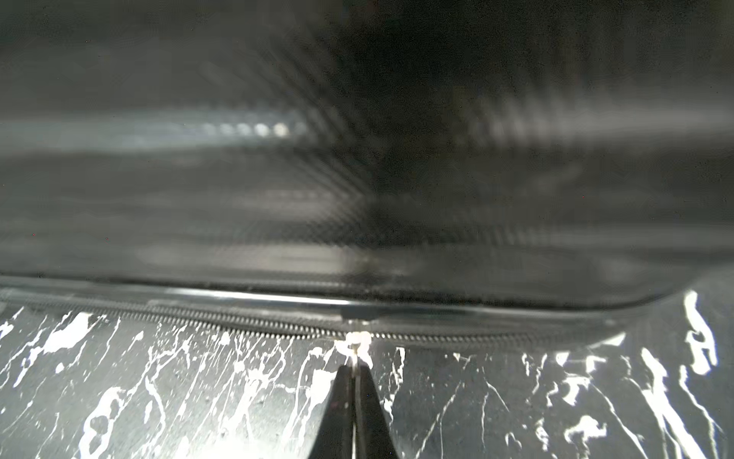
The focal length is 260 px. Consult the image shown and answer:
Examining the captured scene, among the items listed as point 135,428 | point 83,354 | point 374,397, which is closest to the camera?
point 374,397

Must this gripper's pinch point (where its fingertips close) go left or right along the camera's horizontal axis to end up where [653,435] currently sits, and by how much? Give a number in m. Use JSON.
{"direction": "right", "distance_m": 0.163}

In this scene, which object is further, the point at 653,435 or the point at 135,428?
the point at 135,428

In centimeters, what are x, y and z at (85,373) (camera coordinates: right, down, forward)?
(-20.7, 10.0, 19.6)

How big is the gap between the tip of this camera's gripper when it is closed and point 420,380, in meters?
0.090

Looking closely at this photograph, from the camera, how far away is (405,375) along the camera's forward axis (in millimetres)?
168

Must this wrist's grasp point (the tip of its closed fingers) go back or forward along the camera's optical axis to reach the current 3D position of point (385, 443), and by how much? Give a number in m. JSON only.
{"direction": "back", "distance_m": 0.035}

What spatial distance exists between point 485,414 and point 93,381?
0.912 feet

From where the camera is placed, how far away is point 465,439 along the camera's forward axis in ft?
0.493

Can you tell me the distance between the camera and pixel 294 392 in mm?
172

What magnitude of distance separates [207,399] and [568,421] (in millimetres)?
228

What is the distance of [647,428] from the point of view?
0.467 feet

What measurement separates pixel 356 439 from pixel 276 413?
13.0 centimetres

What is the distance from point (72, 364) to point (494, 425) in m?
0.308

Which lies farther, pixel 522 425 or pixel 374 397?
pixel 522 425

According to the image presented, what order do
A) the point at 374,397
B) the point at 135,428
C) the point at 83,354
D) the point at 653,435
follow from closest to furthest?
the point at 374,397 < the point at 653,435 < the point at 135,428 < the point at 83,354

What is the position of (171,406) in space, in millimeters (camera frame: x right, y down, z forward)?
(-129, 112, 179)

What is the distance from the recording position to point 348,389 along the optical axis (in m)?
0.079

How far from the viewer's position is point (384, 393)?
165 millimetres

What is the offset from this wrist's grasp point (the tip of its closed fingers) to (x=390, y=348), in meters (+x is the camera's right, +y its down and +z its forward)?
(0.022, 0.023, 0.081)

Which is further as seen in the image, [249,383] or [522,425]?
[249,383]

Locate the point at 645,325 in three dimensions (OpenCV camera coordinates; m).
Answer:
(0.184, 0.055, 0.163)

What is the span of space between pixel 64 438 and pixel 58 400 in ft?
0.090

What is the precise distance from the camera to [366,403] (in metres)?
0.073

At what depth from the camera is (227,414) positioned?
0.172 m

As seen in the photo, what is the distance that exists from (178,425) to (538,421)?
0.750ft

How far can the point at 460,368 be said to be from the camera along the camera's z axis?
6.53 inches
